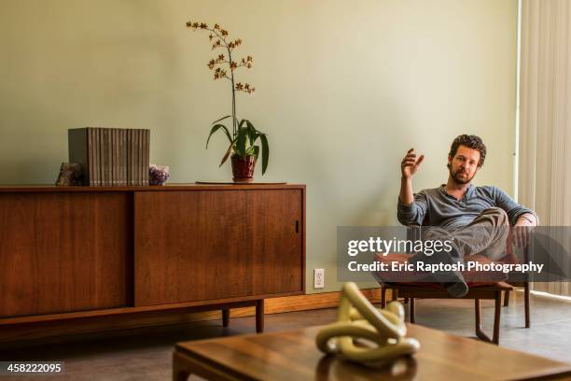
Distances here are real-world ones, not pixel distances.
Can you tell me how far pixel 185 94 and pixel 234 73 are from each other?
307mm

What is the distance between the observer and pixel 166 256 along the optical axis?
3225mm

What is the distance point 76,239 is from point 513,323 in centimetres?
239

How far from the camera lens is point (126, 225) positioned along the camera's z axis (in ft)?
10.3

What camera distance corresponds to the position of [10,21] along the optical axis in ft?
10.8

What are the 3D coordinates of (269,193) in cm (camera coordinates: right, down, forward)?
(-8, 2, 350)

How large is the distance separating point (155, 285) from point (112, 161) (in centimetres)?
57

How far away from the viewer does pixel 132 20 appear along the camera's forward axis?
3.62m

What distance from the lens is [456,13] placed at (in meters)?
4.75

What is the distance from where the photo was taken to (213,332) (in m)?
3.65

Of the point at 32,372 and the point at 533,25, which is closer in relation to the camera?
the point at 32,372

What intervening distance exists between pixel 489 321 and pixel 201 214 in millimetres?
1791

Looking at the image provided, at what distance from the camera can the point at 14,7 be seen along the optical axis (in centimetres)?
331

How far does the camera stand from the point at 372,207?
446cm

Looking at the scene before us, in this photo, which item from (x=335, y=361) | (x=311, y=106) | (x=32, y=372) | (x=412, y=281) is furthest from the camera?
(x=311, y=106)

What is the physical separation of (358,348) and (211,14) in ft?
8.10

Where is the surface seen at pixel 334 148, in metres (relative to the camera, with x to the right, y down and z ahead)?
(0.29, -0.24, 4.30)

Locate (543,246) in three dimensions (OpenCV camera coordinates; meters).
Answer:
(1.68, 0.36, 4.77)

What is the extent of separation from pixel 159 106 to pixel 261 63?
65 cm

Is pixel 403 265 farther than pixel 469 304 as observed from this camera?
No

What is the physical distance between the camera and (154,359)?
316 centimetres

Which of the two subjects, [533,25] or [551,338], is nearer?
[551,338]

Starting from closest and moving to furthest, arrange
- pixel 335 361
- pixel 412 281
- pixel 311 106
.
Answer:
pixel 335 361, pixel 412 281, pixel 311 106
